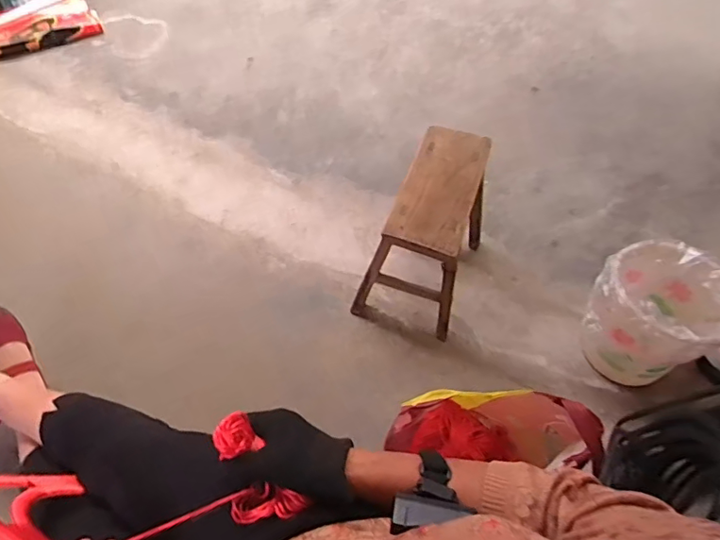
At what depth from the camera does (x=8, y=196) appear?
130.2cm

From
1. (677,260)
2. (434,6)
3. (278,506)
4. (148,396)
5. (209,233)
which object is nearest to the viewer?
(278,506)

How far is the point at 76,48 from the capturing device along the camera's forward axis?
1789 millimetres

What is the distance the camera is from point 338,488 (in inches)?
18.97

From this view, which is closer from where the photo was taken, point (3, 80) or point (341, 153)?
point (341, 153)

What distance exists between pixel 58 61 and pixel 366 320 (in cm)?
143.7

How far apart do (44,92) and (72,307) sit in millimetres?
874

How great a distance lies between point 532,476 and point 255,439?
0.840 ft

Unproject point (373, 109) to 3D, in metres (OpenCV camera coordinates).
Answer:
(0.040, -0.503, 1.671)

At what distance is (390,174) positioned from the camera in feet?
4.755

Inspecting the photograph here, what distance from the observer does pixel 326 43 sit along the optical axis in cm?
186.7

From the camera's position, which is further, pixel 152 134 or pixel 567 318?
pixel 152 134

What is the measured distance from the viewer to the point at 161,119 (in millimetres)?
1572

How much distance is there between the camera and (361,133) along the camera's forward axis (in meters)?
1.493

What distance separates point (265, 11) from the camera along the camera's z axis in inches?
74.17

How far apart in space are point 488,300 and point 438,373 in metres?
0.209

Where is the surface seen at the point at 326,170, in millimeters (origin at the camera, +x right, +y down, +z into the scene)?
(-92, -273, 1450)

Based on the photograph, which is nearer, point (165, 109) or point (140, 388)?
point (140, 388)

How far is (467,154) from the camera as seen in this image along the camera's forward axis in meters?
1.069

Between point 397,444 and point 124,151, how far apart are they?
3.869 ft

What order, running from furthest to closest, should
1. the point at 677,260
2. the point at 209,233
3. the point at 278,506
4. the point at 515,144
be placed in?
the point at 515,144
the point at 209,233
the point at 677,260
the point at 278,506

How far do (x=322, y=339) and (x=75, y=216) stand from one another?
2.260ft

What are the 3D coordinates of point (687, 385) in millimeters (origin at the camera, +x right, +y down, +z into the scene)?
(635, 225, 1071)
